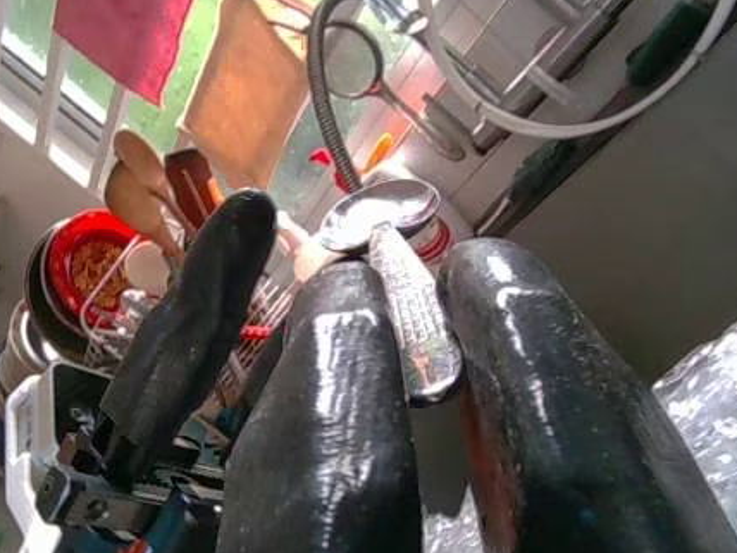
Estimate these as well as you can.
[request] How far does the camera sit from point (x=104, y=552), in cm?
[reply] Approximately 16.9 cm
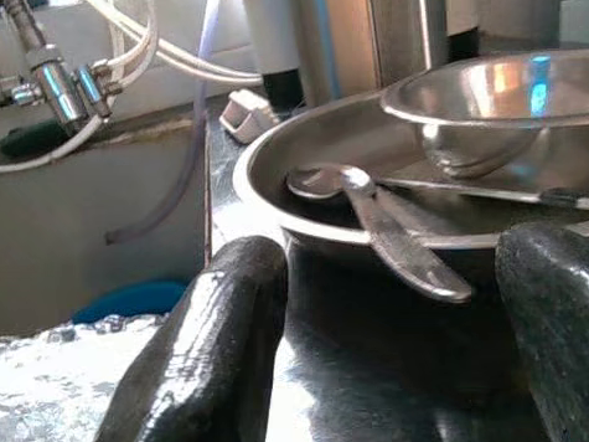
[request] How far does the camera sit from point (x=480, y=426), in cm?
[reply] Approximately 11.2 cm
